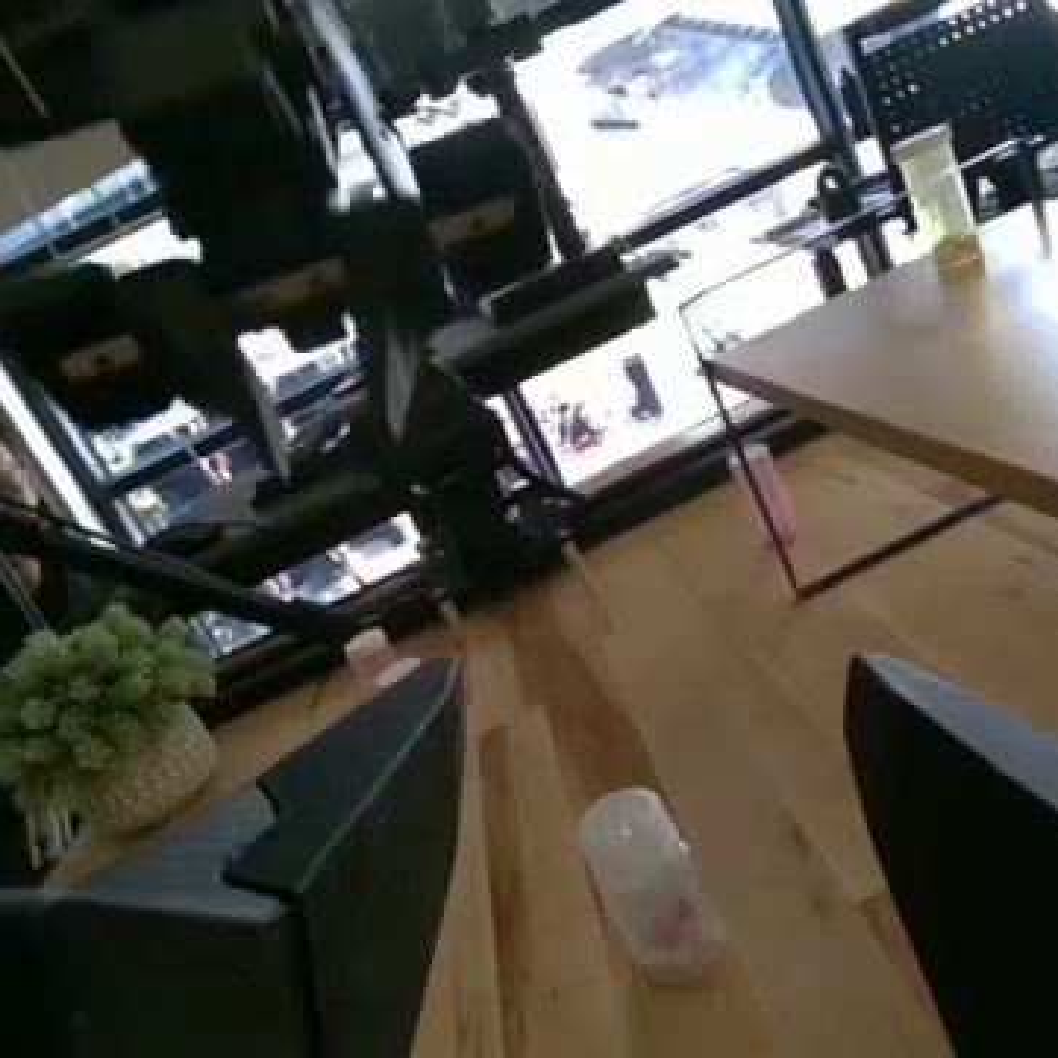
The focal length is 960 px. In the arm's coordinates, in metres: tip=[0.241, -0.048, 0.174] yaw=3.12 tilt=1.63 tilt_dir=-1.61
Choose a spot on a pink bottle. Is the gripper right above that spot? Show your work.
Pink bottle: pixel (648, 877)
Going straight down, the gripper lands: below the image
Error right in the image ≈ -0.051 m
Error up in the image ≈ 0.167 m
Image right, in the arm's axes = (cos(yaw), sin(yaw)) = (cos(3.12), sin(3.12)) = (-1.000, 0.022)
Image up, in the arm's axes = (-sin(yaw), cos(yaw)) = (-0.022, -1.000)
Move = error right · image right + error up · image up = -0.051 · (-1.000, 0.022) + 0.167 · (-0.022, -1.000) = (0.047, -0.168) m
New position = tip + move = (0.241, -0.048) + (0.047, -0.168) = (0.288, -0.216) m
Distance to move = √(0.047² + (-0.168)²) = 0.174 m
Lined up (within 0.02 m)? 0.174 ≥ 0.02, so no
